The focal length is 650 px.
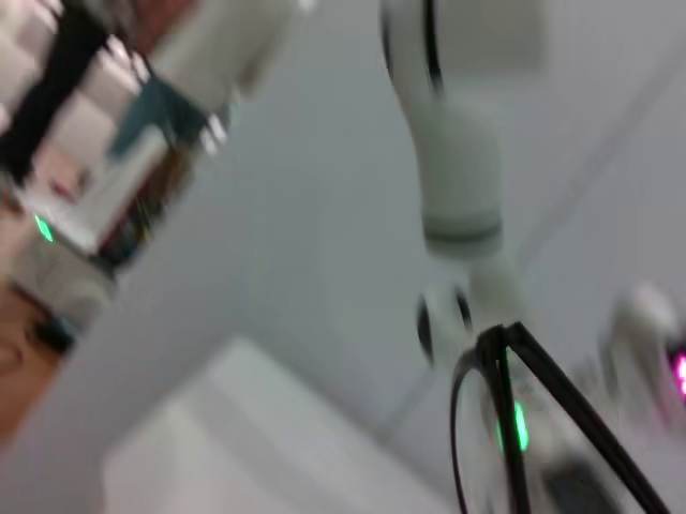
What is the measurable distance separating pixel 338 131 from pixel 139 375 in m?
0.388

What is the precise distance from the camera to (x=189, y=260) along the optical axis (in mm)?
788

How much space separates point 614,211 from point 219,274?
457mm

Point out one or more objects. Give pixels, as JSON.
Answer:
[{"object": "glasses", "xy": [567, 405]}]

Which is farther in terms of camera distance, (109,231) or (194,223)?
(109,231)

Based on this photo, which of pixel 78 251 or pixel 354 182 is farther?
pixel 78 251

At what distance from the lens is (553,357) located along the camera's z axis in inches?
28.93

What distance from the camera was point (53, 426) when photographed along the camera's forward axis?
32.84 inches

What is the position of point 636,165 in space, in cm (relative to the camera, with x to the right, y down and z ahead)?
(30.8, -10.1, 70.6)

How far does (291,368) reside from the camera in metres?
0.784

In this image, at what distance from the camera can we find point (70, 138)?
3.089 m

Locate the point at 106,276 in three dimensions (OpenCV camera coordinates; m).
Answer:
(-0.722, 0.053, 1.936)

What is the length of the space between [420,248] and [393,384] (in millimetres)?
165

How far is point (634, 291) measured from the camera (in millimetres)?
718

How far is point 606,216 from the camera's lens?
0.715 meters

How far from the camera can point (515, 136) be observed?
0.718 meters

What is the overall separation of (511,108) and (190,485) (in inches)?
19.92
